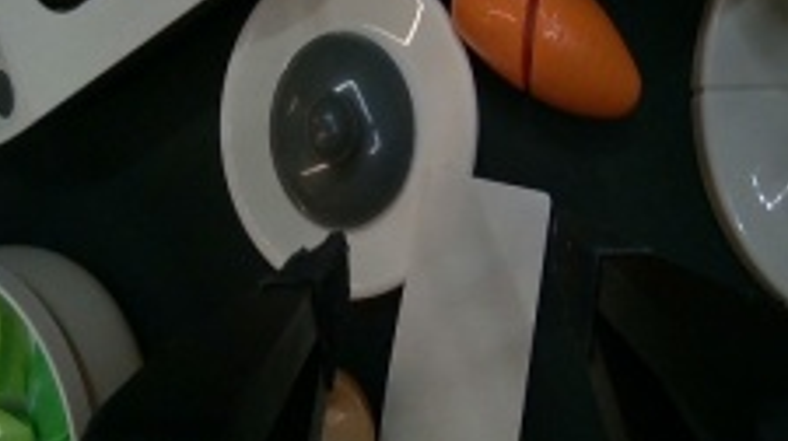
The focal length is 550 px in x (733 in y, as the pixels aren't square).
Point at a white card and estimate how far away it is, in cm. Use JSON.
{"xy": [464, 372], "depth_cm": 21.4}
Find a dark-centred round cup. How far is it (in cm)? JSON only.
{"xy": [344, 106], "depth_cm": 20.6}
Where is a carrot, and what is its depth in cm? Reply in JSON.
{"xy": [548, 22], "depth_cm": 19.4}
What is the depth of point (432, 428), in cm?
21.5
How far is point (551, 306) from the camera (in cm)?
21.9
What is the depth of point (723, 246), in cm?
21.4
